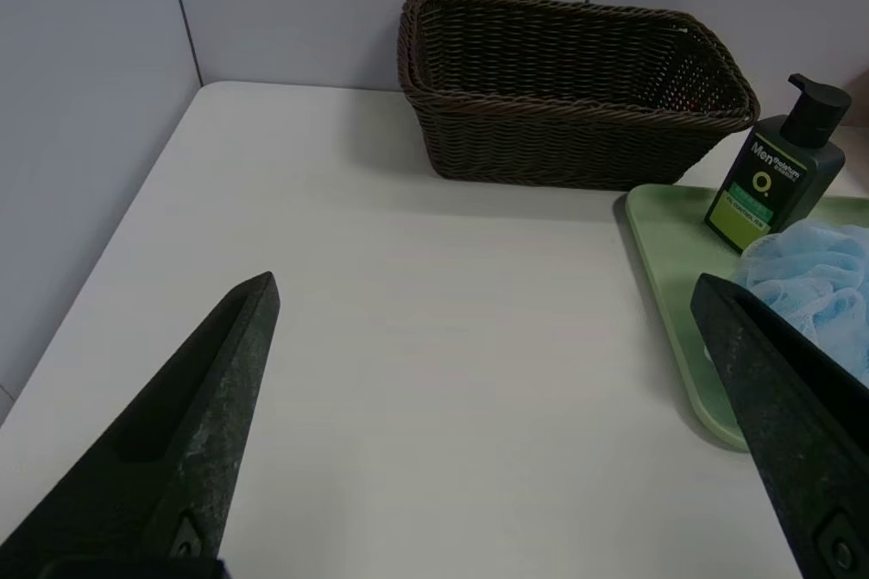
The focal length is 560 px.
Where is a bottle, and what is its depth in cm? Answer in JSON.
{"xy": [788, 164], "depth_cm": 41.0}
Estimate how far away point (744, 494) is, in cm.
32.9
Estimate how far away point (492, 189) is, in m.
0.503
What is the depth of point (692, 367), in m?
0.383
